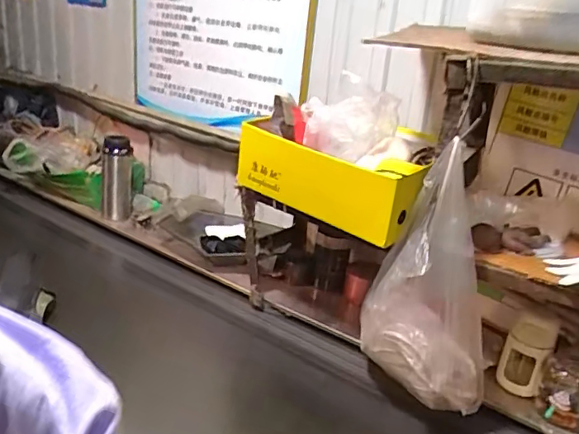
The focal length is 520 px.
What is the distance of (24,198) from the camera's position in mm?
1519

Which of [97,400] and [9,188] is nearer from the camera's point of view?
[97,400]

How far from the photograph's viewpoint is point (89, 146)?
1552 millimetres

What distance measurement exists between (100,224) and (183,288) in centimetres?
39.2

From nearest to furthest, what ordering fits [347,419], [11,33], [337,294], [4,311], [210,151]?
[4,311] → [347,419] → [337,294] → [210,151] → [11,33]

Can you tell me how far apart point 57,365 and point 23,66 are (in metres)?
1.732

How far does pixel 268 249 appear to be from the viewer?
1094 millimetres

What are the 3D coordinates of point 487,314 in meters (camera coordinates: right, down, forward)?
(0.408, 0.201, 1.067)

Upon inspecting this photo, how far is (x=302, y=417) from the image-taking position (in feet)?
2.807

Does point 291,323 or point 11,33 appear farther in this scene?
point 11,33

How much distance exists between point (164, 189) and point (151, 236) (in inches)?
9.93

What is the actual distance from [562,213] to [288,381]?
58.1 cm

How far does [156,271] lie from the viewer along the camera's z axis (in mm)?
1241

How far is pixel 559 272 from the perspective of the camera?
0.788 m

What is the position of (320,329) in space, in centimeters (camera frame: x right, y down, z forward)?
(6.3, 23.2, 106.5)

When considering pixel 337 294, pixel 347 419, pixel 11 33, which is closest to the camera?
pixel 347 419

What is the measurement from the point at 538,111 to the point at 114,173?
41.33 inches

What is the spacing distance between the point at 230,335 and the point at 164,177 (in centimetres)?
67.2

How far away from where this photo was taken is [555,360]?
0.911 metres

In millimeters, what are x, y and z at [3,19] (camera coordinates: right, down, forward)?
(-965, -668, 1750)

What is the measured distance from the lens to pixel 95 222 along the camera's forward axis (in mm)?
1433

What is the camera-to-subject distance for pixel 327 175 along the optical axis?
851 millimetres

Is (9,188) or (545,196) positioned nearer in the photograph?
(545,196)
